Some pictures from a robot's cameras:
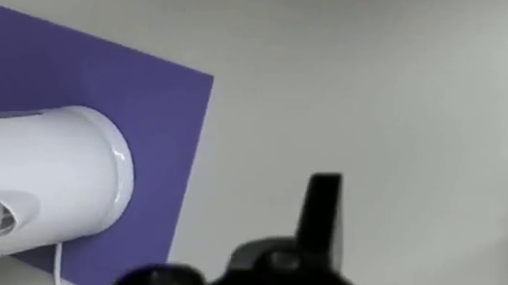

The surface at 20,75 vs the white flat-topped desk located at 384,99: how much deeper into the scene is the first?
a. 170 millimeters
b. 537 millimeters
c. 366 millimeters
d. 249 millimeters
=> a
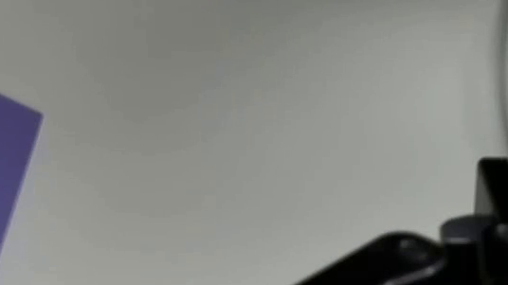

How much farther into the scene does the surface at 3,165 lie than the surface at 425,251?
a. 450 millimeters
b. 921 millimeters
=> a
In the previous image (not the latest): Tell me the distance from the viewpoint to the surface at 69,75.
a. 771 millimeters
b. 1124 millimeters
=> a
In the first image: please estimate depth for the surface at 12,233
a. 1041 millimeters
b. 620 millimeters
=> b
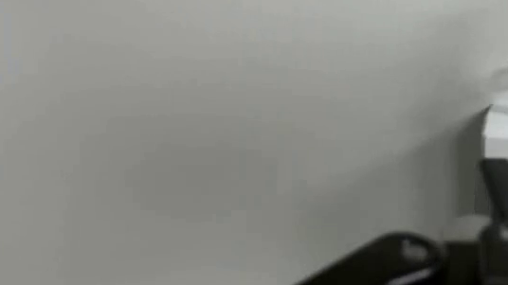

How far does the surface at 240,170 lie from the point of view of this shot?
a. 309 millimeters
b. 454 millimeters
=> b
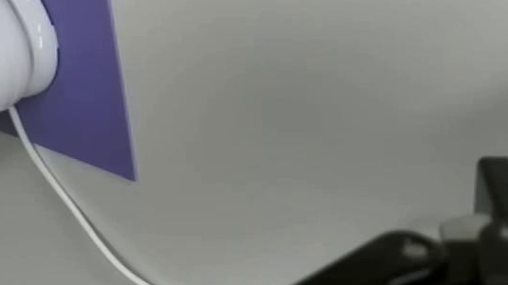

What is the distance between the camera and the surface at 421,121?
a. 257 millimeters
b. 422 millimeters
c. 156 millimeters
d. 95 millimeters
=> b
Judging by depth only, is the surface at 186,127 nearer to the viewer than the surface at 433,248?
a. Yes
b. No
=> b
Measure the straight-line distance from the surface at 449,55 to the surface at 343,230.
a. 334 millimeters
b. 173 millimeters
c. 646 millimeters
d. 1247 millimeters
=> b
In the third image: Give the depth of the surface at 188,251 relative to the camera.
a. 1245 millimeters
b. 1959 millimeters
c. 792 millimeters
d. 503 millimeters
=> d
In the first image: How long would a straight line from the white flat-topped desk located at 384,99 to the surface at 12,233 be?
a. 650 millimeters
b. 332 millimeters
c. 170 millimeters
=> b
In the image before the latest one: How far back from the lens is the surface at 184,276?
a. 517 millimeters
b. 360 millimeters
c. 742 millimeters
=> a
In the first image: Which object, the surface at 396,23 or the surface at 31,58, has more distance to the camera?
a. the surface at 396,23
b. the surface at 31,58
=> b
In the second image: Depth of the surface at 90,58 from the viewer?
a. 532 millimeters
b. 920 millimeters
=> a
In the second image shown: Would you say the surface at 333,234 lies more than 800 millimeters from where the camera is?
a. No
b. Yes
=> a
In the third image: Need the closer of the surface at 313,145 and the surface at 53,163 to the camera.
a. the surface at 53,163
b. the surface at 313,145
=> b
